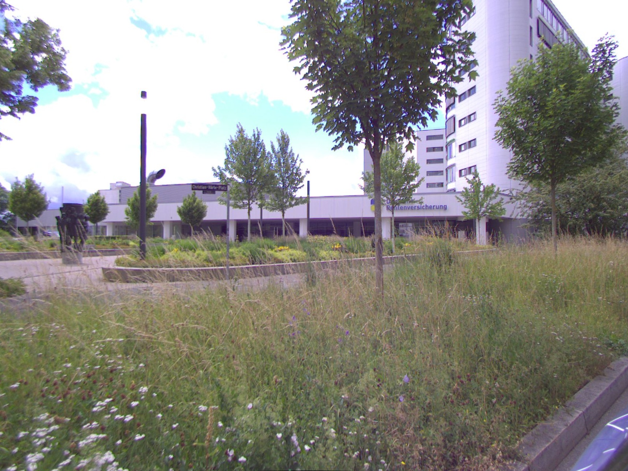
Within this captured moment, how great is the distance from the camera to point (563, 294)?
679 centimetres

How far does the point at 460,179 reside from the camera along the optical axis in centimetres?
5267

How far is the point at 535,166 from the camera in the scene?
482 inches

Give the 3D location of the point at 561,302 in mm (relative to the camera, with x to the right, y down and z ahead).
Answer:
(3901, 1014, 6238)

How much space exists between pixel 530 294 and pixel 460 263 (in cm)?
238

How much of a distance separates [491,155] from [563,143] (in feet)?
126

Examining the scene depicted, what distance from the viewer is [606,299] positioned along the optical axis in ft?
21.5

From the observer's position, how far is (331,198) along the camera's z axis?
147ft

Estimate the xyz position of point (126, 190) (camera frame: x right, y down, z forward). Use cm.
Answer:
(-3122, -729, 6415)

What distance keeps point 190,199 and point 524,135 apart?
115 feet

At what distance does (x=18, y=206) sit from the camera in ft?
97.2

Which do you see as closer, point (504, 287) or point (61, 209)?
point (504, 287)

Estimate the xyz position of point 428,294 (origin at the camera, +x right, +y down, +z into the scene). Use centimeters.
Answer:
(208, 102, 714)

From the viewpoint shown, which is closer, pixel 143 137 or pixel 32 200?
pixel 143 137

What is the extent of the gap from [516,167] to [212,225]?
52170 mm

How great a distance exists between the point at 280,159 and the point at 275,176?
1.78m

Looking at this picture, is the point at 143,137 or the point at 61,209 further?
the point at 61,209

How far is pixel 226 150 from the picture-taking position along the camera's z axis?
846 inches

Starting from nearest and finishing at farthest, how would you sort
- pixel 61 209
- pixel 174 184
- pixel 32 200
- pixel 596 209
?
1. pixel 596 209
2. pixel 61 209
3. pixel 32 200
4. pixel 174 184

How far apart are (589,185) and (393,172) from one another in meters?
8.76

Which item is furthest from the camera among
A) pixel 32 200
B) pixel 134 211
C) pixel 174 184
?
pixel 174 184

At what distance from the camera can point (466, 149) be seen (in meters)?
51.5

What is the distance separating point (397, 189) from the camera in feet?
70.8
